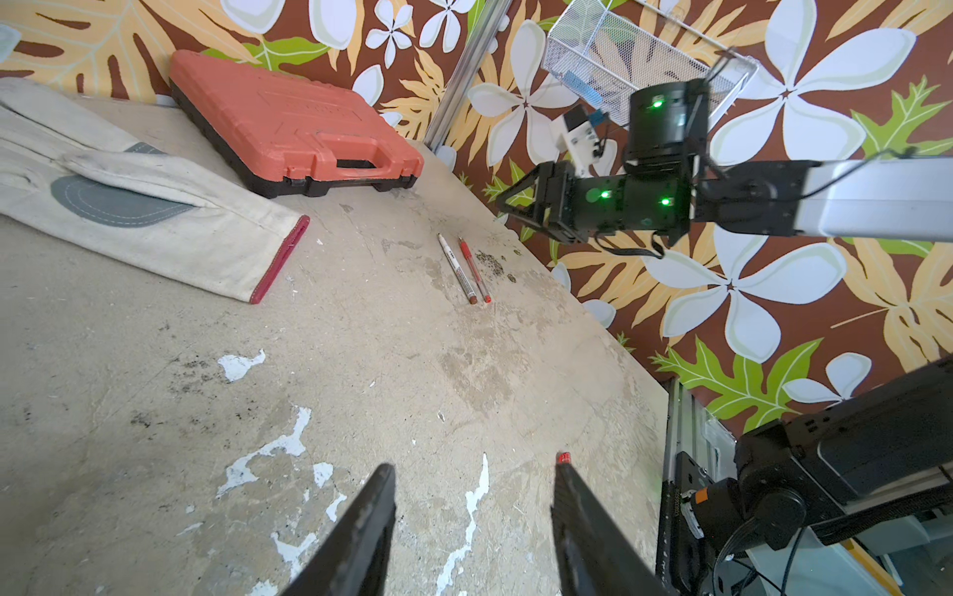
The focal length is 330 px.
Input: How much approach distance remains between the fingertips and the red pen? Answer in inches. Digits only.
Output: 16.9
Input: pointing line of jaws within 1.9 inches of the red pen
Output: No
